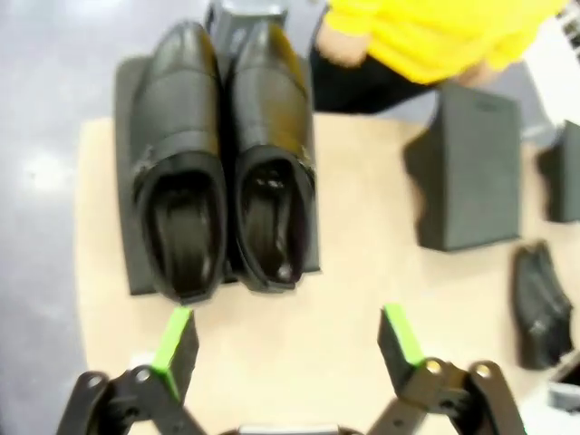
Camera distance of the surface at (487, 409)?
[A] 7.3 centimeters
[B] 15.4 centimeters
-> A
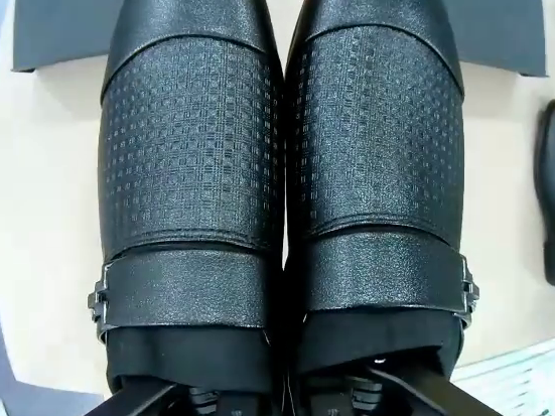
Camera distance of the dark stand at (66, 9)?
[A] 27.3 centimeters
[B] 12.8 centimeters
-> A
